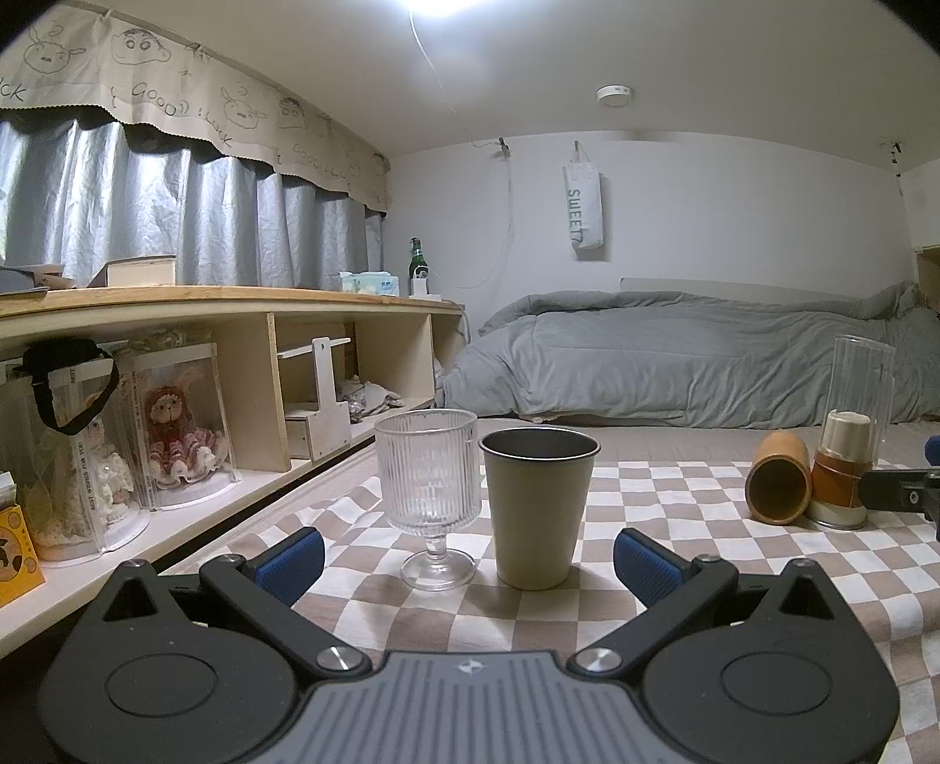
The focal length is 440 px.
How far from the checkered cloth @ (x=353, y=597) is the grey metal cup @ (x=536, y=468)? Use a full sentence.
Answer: A straight line from the grey metal cup @ (x=536, y=468) to the checkered cloth @ (x=353, y=597) would be 0.164 m long.
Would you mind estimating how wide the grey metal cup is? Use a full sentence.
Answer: Width-wise, the grey metal cup comes in at 0.066 m.
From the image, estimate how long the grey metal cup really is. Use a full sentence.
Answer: In real life, the grey metal cup is about 0.120 m long.
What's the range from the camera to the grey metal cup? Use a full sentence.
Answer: The estimated depth of the grey metal cup from the camera is 0.270 m.
